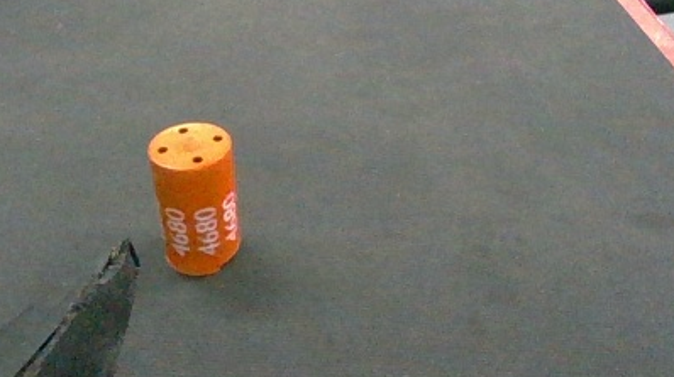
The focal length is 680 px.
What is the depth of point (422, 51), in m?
0.675
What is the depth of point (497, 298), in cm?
38.7
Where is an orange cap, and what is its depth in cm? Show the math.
Pixel: (192, 163)
Endpoints: (186, 123), (205, 274)
Size in pixels = sqrt((205 - 186)^2 + (274 - 123)^2) = 152 px
Real size: about 8.8 cm
Depth = focal length * real size / size in pixels = 680 * 8.8 / 152 = 39.4 cm
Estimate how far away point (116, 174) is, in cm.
48.1
